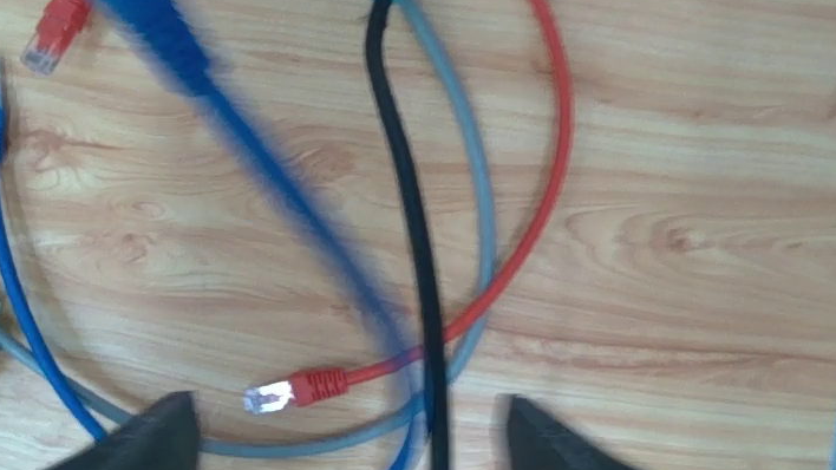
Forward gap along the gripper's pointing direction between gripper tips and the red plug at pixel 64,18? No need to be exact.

8 in.

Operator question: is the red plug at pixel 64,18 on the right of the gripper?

No.

